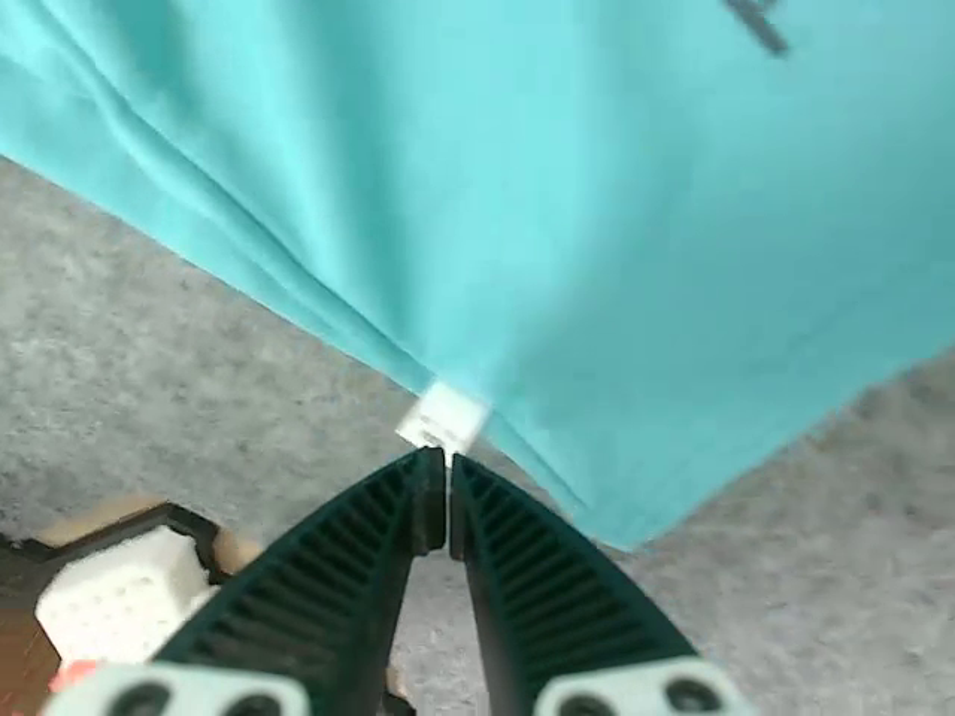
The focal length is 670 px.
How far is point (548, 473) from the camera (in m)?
0.17
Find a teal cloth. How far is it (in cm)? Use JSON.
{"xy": [654, 234], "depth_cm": 13.7}
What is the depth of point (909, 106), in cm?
11.8
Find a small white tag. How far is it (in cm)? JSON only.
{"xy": [445, 418], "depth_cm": 15.7}
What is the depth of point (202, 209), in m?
0.15
